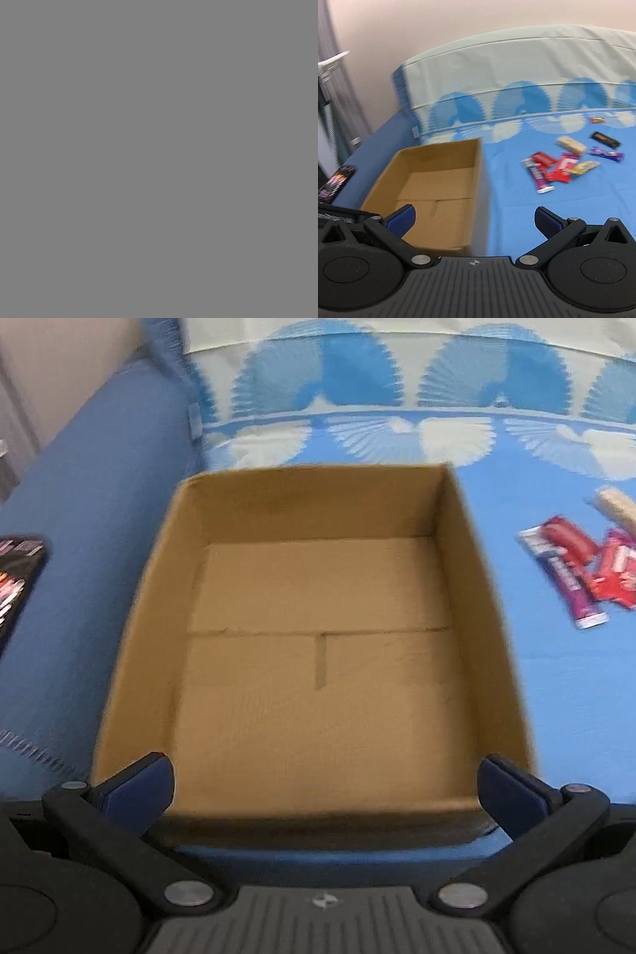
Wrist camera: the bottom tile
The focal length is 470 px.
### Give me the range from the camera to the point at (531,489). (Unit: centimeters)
Roughly 59.9 cm from the viewpoint.

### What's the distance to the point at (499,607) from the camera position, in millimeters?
Somewhere near 329 mm.

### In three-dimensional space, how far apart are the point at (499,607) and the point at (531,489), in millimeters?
It's about 372 mm.

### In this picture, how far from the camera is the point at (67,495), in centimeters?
About 42.7 cm.

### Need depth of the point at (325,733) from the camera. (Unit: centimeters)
39.0 cm, roughly.

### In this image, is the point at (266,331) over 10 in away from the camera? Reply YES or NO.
YES

